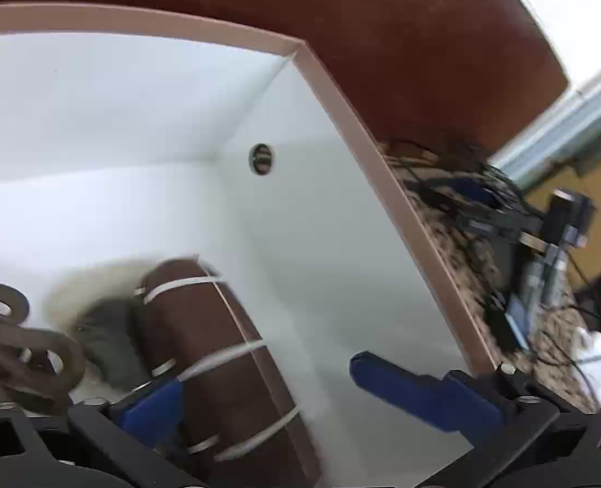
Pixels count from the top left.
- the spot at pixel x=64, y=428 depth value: 7.8 cm.
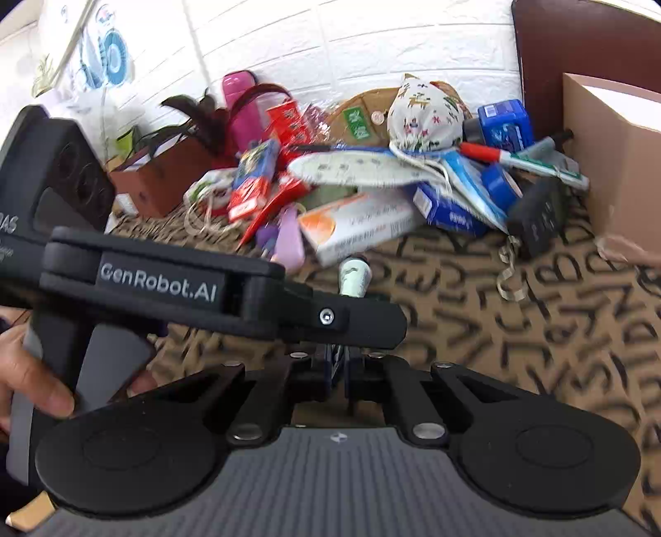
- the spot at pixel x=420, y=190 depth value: 25.9 cm.
